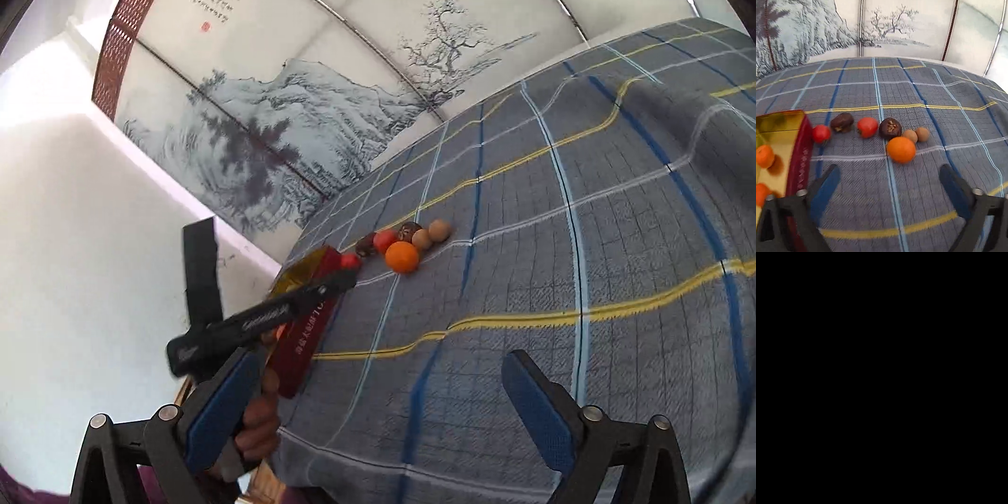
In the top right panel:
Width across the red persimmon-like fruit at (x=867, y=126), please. Around 1.3 inches
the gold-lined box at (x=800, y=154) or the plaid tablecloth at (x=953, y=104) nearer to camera The gold-lined box
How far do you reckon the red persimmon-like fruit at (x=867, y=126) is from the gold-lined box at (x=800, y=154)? Around 4.1 inches
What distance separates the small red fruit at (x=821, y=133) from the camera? Around 6.9 inches
